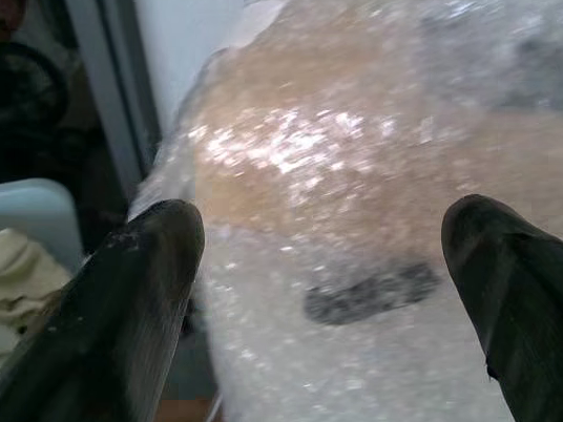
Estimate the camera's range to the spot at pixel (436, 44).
Approximately 14.9 centimetres.
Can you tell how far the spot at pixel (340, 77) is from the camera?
Approximately 16.1 centimetres.
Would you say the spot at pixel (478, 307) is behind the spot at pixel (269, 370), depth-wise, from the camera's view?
No.
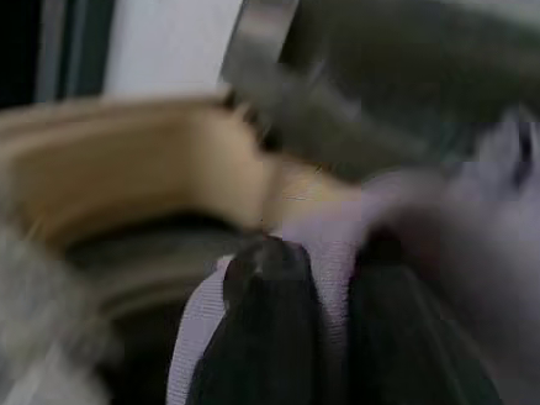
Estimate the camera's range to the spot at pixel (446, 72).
Approximately 33.8 centimetres.
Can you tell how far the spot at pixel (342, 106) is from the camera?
Approximately 38.2 centimetres.
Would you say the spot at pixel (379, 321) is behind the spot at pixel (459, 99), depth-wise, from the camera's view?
No.
